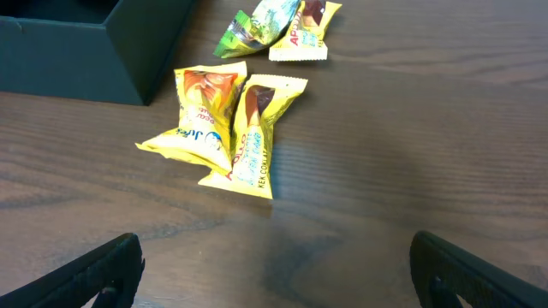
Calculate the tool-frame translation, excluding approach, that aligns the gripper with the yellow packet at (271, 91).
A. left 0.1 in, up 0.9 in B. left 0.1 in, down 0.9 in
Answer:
A.
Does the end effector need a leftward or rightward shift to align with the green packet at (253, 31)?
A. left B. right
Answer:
A.
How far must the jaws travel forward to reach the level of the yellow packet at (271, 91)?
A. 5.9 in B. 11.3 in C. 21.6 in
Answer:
A.
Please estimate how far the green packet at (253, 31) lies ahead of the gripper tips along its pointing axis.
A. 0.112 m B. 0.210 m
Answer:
B.
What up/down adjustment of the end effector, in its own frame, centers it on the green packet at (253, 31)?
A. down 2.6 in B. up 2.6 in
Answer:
B.
